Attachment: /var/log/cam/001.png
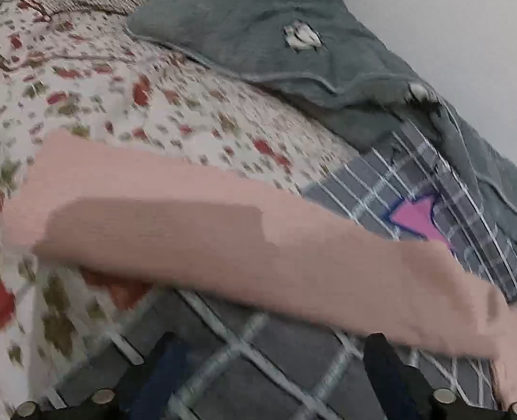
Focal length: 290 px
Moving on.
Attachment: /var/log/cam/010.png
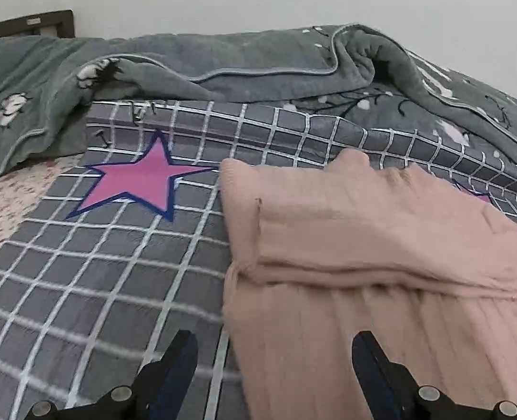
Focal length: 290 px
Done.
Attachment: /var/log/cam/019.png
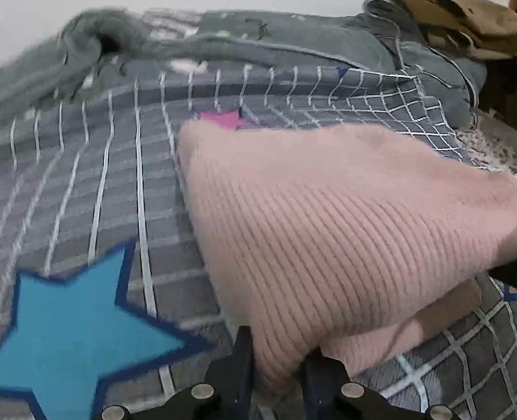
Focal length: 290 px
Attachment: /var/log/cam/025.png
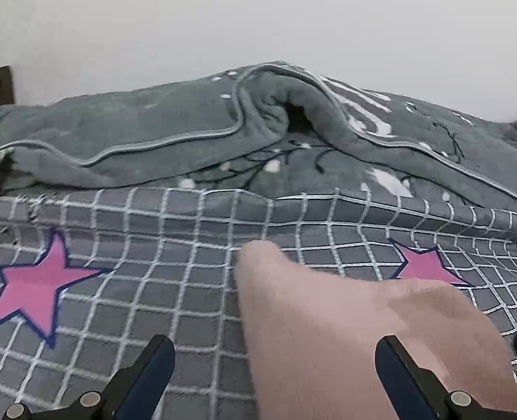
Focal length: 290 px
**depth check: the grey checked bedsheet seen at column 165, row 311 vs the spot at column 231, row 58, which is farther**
spot at column 231, row 58

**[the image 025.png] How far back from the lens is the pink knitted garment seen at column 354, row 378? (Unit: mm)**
143

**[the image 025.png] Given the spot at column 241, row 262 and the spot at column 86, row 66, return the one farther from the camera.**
spot at column 86, row 66

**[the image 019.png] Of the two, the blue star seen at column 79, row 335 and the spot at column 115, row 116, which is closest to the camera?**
blue star seen at column 79, row 335

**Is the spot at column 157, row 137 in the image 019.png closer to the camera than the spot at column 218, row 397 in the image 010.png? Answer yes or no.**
no

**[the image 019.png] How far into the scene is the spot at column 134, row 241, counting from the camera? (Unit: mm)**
208

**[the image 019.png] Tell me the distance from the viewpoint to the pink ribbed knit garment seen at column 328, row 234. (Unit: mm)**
110

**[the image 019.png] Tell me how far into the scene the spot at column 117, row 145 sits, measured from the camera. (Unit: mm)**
350

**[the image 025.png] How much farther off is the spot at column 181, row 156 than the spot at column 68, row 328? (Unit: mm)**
148

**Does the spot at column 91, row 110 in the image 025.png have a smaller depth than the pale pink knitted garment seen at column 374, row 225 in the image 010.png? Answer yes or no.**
no

